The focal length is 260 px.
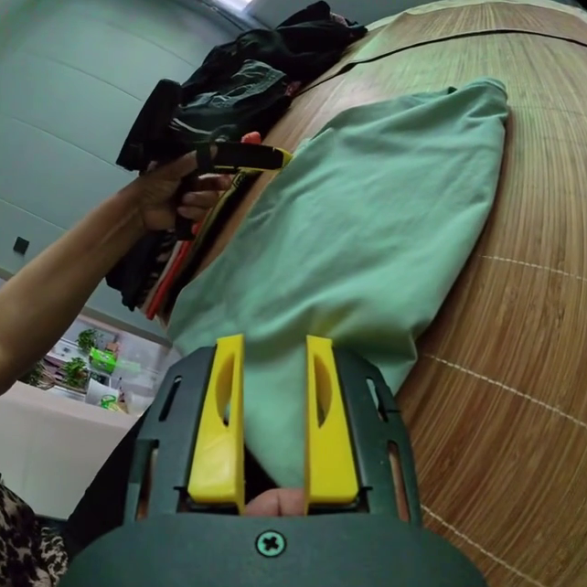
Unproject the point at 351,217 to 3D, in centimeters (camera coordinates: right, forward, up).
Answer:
(5.4, 23.7, 7.3)

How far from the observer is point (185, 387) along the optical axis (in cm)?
8.2

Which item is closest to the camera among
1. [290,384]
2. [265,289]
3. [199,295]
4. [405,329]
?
[405,329]

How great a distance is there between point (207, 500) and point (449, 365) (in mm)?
141

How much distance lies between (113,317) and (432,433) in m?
2.263

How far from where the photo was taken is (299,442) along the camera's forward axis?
15.0 centimetres

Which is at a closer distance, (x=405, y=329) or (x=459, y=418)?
(x=459, y=418)

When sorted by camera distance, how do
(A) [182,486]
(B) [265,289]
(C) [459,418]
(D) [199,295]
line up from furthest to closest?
(D) [199,295], (B) [265,289], (C) [459,418], (A) [182,486]

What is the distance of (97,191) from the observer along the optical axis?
61.28 inches

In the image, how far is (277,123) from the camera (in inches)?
28.00

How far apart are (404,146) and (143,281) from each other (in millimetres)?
512

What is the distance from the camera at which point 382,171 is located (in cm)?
24.3

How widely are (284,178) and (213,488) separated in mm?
360

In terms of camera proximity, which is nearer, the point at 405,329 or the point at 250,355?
the point at 405,329

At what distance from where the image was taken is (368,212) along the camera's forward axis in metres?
0.226

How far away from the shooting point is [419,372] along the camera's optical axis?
0.141 metres

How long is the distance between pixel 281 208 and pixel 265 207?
0.097 ft

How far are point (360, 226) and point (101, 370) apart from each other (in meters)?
4.331

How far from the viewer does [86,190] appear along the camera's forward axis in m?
1.503

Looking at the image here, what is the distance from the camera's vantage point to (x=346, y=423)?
0.240ft

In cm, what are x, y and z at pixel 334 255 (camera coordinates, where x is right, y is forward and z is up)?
(3.6, 22.7, 3.4)

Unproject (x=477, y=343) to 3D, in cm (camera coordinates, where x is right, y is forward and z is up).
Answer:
(10.7, 12.5, -2.3)
